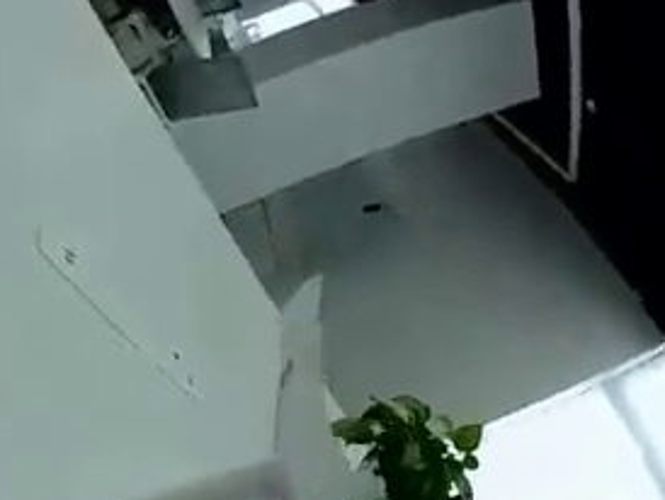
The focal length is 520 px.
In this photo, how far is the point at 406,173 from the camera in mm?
3750

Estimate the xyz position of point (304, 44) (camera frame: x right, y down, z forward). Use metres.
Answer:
(-0.157, -1.192, 2.792)

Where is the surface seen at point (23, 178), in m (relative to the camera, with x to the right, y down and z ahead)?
(-0.274, -0.075, 0.396)

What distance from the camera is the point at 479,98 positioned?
9.812 feet

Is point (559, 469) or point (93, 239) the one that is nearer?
point (93, 239)

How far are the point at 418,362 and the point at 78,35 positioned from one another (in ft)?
8.082

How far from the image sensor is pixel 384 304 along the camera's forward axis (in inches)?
120.30

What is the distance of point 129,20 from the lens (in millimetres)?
2196

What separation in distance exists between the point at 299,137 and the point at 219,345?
2.320m

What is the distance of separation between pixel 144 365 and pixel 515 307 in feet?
8.846

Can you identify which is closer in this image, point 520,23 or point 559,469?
point 559,469

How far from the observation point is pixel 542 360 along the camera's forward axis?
2.611 m

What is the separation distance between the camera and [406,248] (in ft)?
10.824

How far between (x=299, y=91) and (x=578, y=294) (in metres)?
1.992

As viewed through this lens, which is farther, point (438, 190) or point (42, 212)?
point (438, 190)

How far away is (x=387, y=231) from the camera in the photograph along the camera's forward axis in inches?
134.85

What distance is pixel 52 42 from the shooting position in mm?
556
